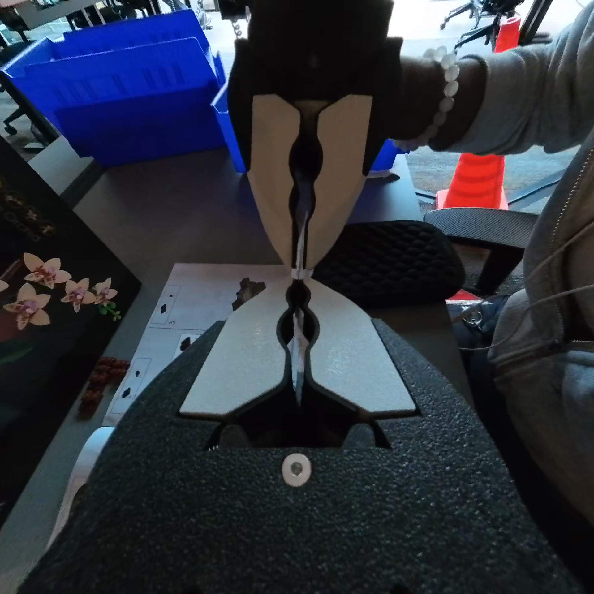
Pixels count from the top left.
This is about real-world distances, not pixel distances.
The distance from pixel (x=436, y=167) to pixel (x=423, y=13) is 3842 mm.
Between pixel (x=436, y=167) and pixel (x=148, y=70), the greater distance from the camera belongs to pixel (x=436, y=167).
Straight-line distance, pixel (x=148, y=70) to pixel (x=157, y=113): 58 mm.
